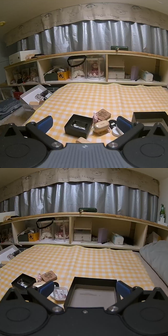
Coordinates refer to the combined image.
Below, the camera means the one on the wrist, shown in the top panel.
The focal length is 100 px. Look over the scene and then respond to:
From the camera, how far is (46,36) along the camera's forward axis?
1.110 m

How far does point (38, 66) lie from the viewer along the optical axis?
0.934 meters

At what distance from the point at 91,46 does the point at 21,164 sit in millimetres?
1128

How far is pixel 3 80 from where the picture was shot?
1309 mm

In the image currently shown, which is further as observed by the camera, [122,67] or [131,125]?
[122,67]

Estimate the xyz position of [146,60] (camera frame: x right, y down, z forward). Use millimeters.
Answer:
(718, -295, 914)

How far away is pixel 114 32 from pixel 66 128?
108.0 centimetres

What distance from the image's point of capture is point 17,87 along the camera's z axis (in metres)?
1.129

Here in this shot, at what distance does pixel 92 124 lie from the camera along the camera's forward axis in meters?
0.412

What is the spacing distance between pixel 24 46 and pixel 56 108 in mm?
1273

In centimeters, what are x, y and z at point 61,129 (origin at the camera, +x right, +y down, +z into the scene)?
(-10.1, 20.8, 39.2)

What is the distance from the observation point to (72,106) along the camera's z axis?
0.572m

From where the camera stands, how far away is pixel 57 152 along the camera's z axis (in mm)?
47

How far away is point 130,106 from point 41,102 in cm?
71.6

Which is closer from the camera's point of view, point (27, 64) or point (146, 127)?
point (146, 127)

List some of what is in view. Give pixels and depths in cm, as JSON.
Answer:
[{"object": "large black box", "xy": [155, 119], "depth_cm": 36.8}]

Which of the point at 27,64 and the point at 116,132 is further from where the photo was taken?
the point at 27,64

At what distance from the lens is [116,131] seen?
0.355 m
